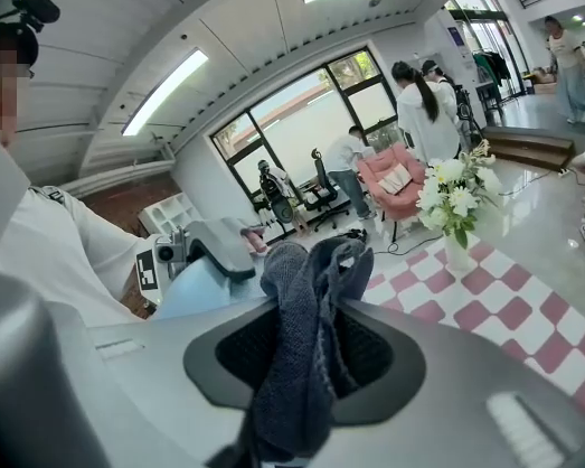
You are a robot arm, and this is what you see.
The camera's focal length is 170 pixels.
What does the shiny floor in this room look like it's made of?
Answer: It looks like smooth, glossy tile or polished, coated concrete.
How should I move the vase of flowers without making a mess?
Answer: Hold the vase, keep it upright
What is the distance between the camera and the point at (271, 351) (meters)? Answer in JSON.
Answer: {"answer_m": 0.09}
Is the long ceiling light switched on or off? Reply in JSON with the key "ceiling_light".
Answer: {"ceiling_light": "on"}
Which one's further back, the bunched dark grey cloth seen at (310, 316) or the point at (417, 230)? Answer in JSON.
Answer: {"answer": "point at (417, 230)"}
